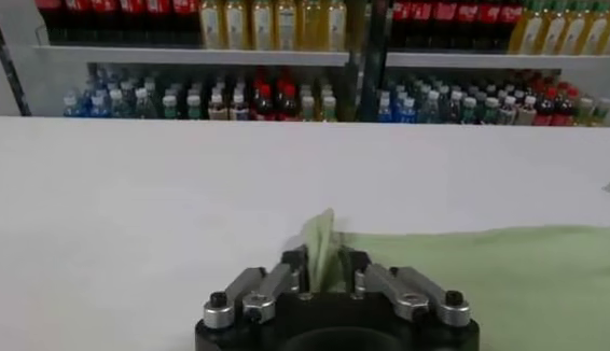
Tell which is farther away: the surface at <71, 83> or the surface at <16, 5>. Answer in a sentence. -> The more distant is the surface at <71, 83>.
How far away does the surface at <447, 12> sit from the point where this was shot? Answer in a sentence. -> The surface at <447, 12> sits about 995 mm away.
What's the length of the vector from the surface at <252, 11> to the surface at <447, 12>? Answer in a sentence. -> They're about 549 mm apart.
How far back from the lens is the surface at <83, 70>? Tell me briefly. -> About 1080 mm.
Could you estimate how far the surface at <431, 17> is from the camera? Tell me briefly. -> Depth: 1002 mm.
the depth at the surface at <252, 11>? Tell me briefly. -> 998 mm from the camera.
